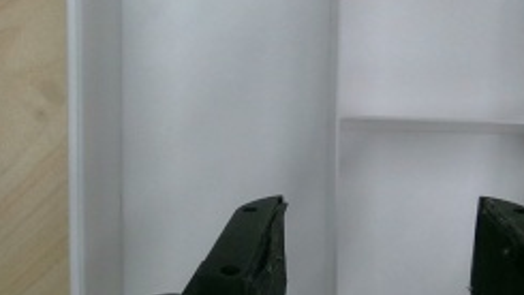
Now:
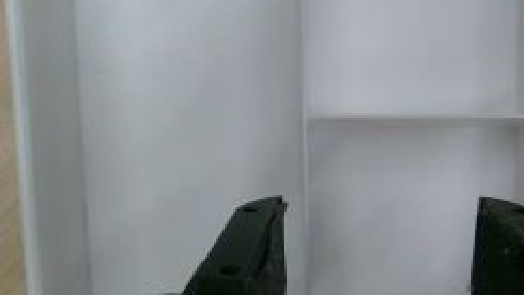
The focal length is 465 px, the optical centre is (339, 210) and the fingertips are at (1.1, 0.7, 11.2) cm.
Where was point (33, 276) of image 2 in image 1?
[76, 256]
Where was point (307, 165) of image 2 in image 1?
[338, 162]
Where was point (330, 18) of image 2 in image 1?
[361, 26]
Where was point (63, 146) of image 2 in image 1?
[106, 136]
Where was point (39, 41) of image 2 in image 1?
[92, 37]
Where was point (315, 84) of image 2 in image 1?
[345, 87]
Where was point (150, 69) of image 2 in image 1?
[189, 68]
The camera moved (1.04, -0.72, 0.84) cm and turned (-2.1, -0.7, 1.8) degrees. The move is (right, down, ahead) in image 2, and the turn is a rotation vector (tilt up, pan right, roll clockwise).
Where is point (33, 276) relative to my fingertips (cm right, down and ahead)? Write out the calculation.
Same point in image 1: (76, 256)
Lens distortion: small
Corrected for the turn = (76, 256) rotated by (2.1, 0.7, -1.8) degrees = (86, 247)
Shift in x = 86 − 33 = 53 px
Pixels from centre = 86 − 339 = -253 px
Depth = (focal length × move right − pixels from centre × move ahead) ÷ shift = (465 × 1.04 − (-253) × 0.84) ÷ 53 = (483.6 − (-212.52)) ÷ 53 = 696.12 ÷ 53 = 13.1 cm
Right of the camera = (x − centre x) × depth ÷ focal length = (33 − 339) × 13.1 ÷ 465 = -8.6 cm
Down from the camera = (y − centre y) × depth ÷ focal length = (276 − 210) × 13.1 ÷ 465 = 1.9 cm
From the fingertips = (right, down, depth) − fingertips = (-8.6, 1.9, 13.1) − (1.1, 0.7, 11.2) = (-9.7, 1.2, 1.9) cm
Would the fingertips close on that exact spot? no
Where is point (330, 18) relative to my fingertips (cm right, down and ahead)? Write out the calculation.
Same point in image 1: (361, 26)
Lens distortion: small
Corrected for the turn = (361, 26) rotated by (2.1, 0.7, -1.8) degrees = (361, 5)
Shift in x = 361 − 330 = 31 px
Pixels from centre = 361 − 339 = 22 px
Depth = (focal length × move right − pixels from centre × move ahead) ÷ shift = (465 × 1.04 − 22 × 0.84) ÷ 31 = (483.6 − 18.48) ÷ 31 = 465.12 ÷ 31 = 15.0 cm
Right of the camera = (x − centre x) × depth ÷ focal length = (330 − 339) × 15.0 ÷ 465 = -0.3 cm
Down from the camera = (y − centre y) × depth ÷ focal length = (18 − 210) × 15.0 ÷ 465 = -6.2 cm
From the fingertips = (right, down, depth) − fingertips = (-0.3, -6.2, 15.0) − (1.1, 0.7, 11.2) = (-1.4, -6.9, 3.8) cm
Would the fingertips close on that exact spot? no
